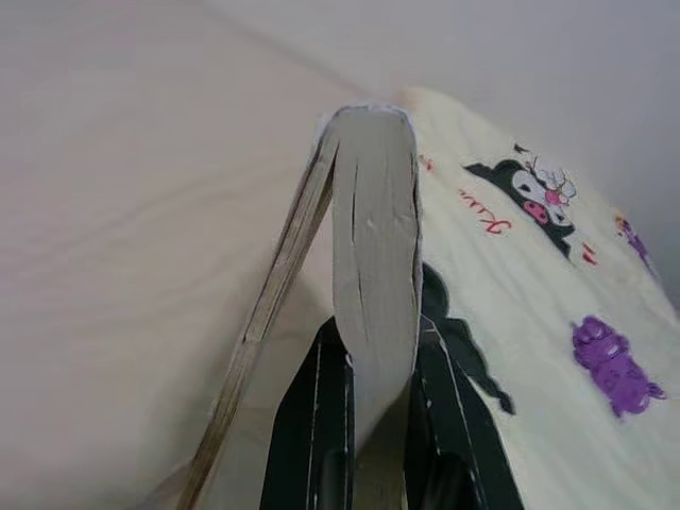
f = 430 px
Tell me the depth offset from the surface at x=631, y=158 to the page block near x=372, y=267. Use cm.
approx. -74.2 centimetres
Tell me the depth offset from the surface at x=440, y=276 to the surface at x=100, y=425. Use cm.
approx. -15.6 centimetres
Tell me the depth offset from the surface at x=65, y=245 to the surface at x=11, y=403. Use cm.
approx. -8.1 centimetres
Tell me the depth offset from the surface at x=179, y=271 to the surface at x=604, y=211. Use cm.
approx. 41.4 centimetres
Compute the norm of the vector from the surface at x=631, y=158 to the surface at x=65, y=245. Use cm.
approx. 93.1 centimetres
